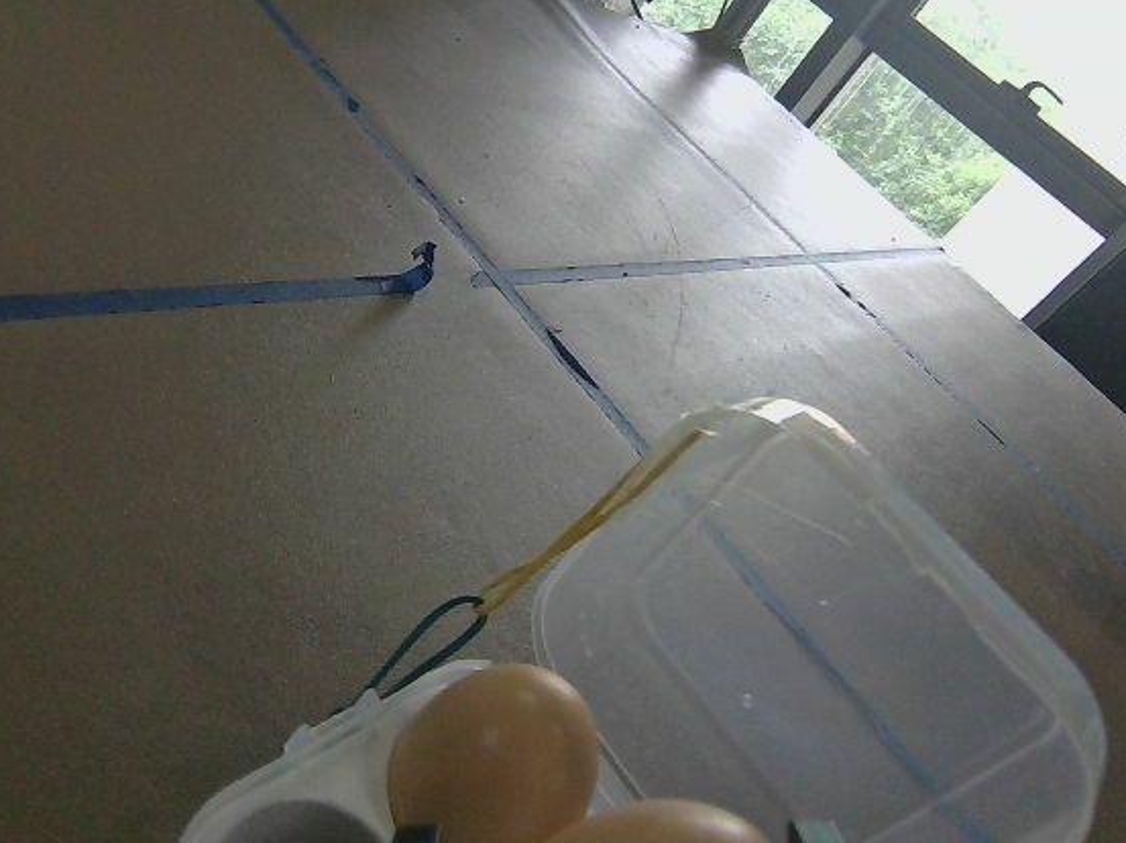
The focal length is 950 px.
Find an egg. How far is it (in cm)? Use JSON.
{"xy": [495, 762], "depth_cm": 18.6}
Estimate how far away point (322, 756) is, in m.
0.192
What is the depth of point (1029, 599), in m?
0.538
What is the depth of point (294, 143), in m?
0.447
